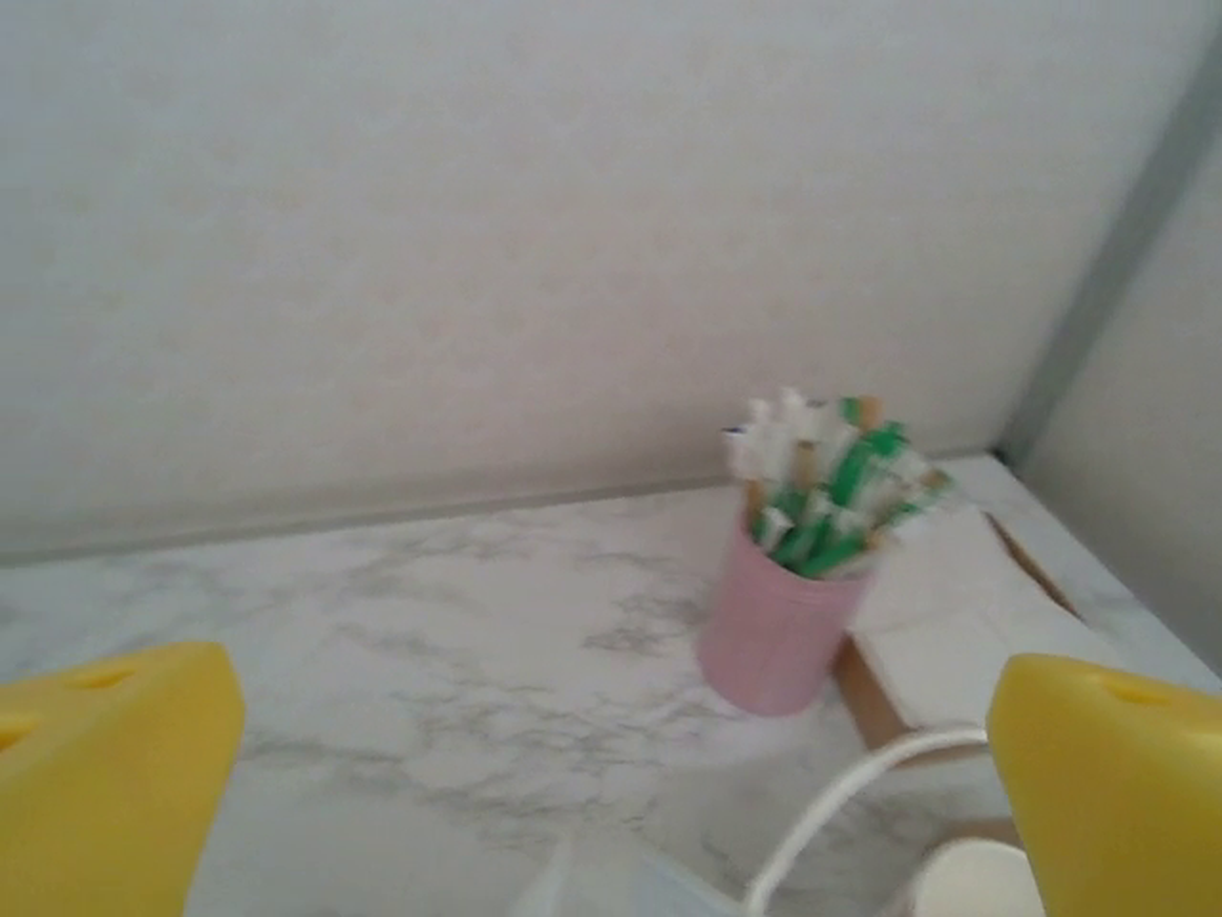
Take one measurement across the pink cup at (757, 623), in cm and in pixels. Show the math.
Real size ≈ 9.3 cm
Edge pixels: (714, 606), (835, 654)
Size in the image = √((835 − 714)² + (654 − 606)²) = 130 px
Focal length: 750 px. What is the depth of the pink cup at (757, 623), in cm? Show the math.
Distance = focal length × real size ÷ size in the image = 750 × 9.3 ÷ 130 = 53.7 cm
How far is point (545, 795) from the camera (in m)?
0.513
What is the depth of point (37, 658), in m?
0.549
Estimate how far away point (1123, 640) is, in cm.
68.3
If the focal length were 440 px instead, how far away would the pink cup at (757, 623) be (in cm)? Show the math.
Distance = focal length × real size ÷ size in the image = 440 × 9.3 ÷ 130 = 31.5 cm
